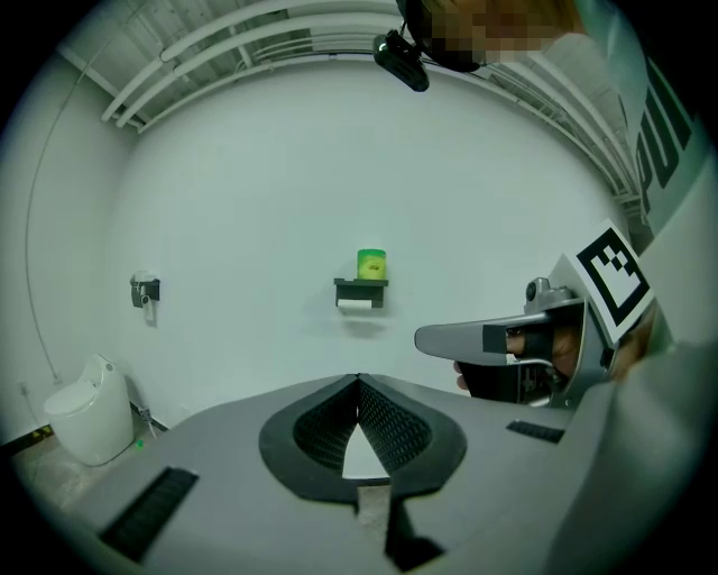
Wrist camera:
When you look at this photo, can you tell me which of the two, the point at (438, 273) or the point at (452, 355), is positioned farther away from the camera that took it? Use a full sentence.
Between the point at (438, 273) and the point at (452, 355), the one lying at greater depth is the point at (438, 273).

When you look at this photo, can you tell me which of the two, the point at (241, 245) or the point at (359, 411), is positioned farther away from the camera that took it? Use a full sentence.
Between the point at (241, 245) and the point at (359, 411), the one lying at greater depth is the point at (241, 245).

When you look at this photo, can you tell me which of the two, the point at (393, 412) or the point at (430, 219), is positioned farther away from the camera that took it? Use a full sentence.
Between the point at (393, 412) and the point at (430, 219), the one lying at greater depth is the point at (430, 219).

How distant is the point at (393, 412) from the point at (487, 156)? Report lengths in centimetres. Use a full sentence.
A string stretched from the point at (487, 156) to the point at (393, 412) would measure 110.1cm.

